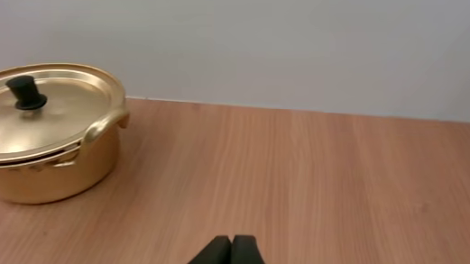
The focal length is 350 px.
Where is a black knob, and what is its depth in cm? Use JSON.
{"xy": [22, 85], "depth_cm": 31.7}
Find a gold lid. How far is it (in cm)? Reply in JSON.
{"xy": [82, 93], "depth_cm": 36.2}
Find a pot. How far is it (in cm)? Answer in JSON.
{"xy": [53, 116], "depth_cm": 32.4}
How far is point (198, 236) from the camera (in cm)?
32.1
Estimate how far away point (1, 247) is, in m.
0.301
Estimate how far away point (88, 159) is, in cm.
33.3
